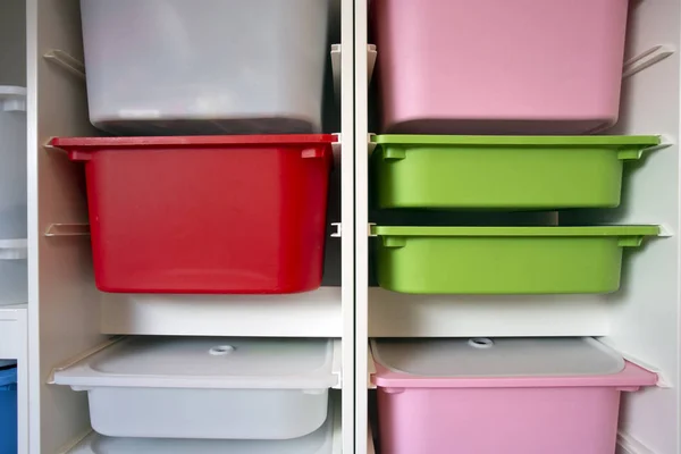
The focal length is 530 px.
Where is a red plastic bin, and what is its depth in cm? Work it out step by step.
Pixel: (206, 212)
Endpoints: (90, 208), (324, 215)
Size in the image = √((324 − 90)² + (215 − 208)²) = 234 px
Physical size ≈ 34.3 cm
Depth = focal length × physical size / size in the image = 530 × 34.3 / 234 = 77.7 cm
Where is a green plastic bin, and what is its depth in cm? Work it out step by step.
Pixel: (501, 171)
Endpoints: (371, 176), (657, 144)
Size in the image = √((657 − 371)² + (176 − 144)²) = 288 px
Physical size ≈ 42.6 cm
Depth = focal length × physical size / size in the image = 530 × 42.6 / 288 = 78.4 cm
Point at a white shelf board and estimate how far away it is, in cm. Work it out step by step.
Pixel: (224, 314)
Endpoints: (101, 314), (339, 314)
Size in the image = 339 − 101 = 238 px
Physical size ≈ 39.3 cm
Depth = focal length × physical size / size in the image = 530 × 39.3 / 238 = 87.5 cm
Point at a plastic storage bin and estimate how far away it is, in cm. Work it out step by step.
Pixel: (207, 387)
Endpoints: (57, 383), (336, 383)
Size in the image = 336 − 57 = 279 px
Physical size ≈ 42.1 cm
Depth = focal length × physical size / size in the image = 530 × 42.1 / 279 = 80.0 cm
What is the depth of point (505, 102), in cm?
77.3
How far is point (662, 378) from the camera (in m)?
0.779
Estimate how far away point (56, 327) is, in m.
0.801
